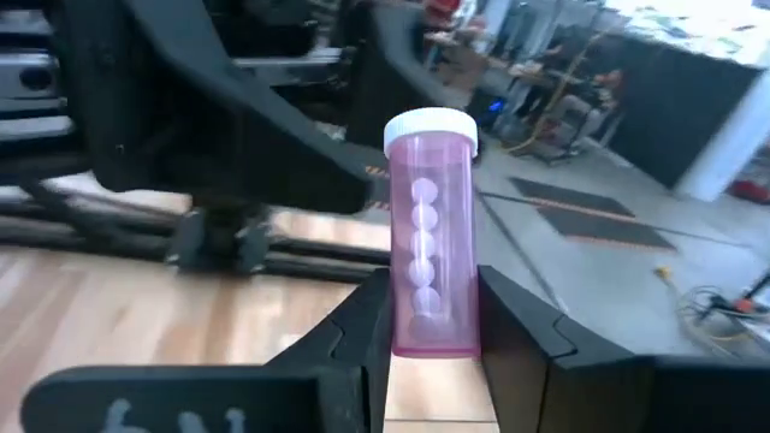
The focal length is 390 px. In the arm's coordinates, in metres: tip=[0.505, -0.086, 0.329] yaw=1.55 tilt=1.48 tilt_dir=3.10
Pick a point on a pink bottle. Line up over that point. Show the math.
Pink bottle: pixel (430, 241)
Spot straight below the gripper: (427, 284)
Error right in the image ≈ -0.005 m
Error up in the image ≈ -0.004 m
Image right, in the arm's axes = (cos(yaw), sin(yaw)) = (cos(1.55), sin(1.55)) = (0.021, 1.000)
Image up, in the arm's axes = (-sin(yaw), cos(yaw)) = (-1.000, 0.021)
Move = error right * image right + error up * image up = -0.005 * (0.021, 1.000) + (-0.004) * (-1.000, 0.021) = (0.004, -0.005) m
New position = tip + move = (0.505, -0.086) + (0.004, -0.005) = (0.509, -0.091) m
Length of the move = sqrt(0.004^2 + (-0.005)^2) = 0.006 m
Already lined up (within 0.02 m)? 0.006 < 0.02, so yes
